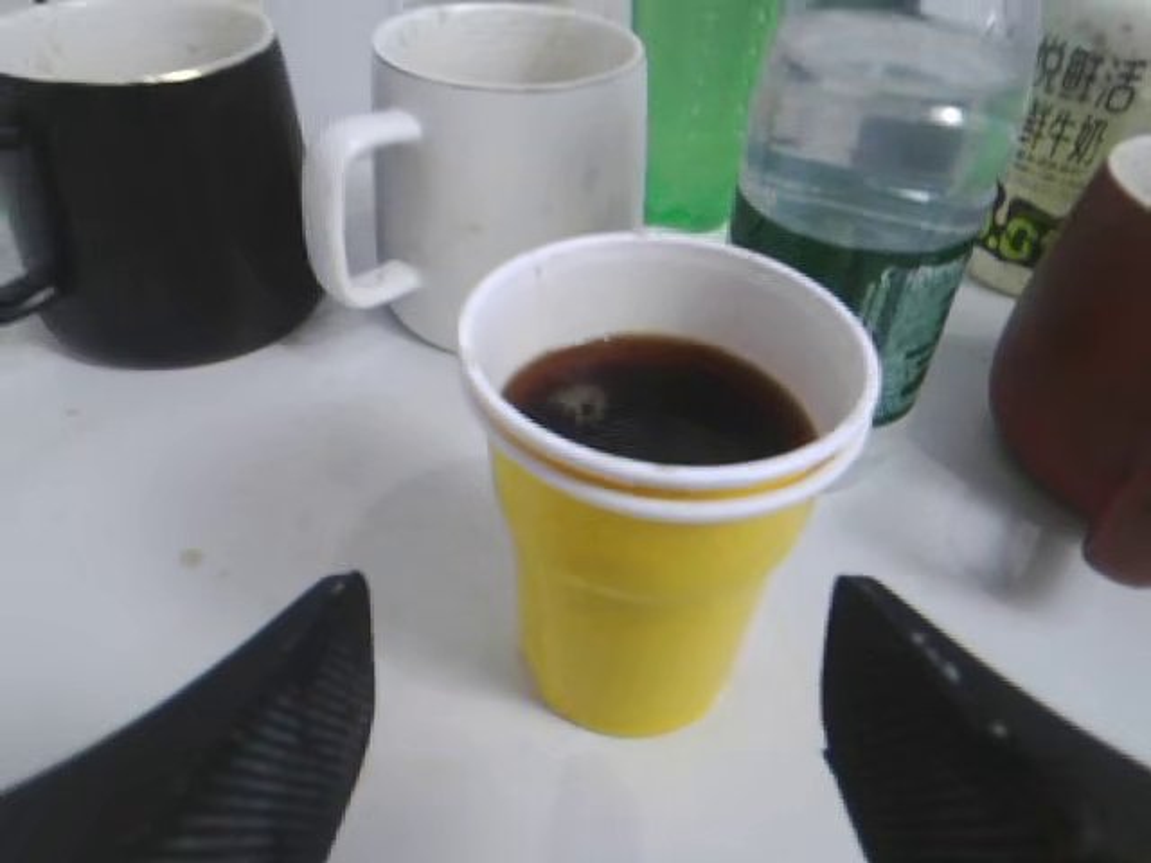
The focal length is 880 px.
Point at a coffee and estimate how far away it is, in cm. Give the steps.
Position in the image: (660, 400)
Edges: (513, 378), (810, 421)
Size in the image = √((810 - 513)² + (421 - 378)²) = 300 px
True size ≈ 5.7 cm
Depth = focal length × true size / size in the image = 880 × 5.7 / 300 = 16.7 cm
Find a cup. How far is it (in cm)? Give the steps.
Position in the image: (506, 135)
Edges: (304, 177), (642, 177)
Size in the image = 642 - 304 = 338 px
True size ≈ 10.2 cm
Depth = focal length × true size / size in the image = 880 × 10.2 / 338 = 26.6 cm
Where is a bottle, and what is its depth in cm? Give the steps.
Position in the image: (889, 103)
Edges: (746, 151), (984, 220)
Size in the image = √((984 - 746)² + (220 - 151)²) = 248 px
True size ≈ 5.5 cm
Depth = focal length × true size / size in the image = 880 × 5.5 / 248 = 19.5 cm
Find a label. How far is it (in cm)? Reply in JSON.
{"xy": [901, 292], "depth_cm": 20.3}
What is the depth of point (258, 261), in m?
0.268
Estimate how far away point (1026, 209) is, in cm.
31.9
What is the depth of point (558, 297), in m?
0.175
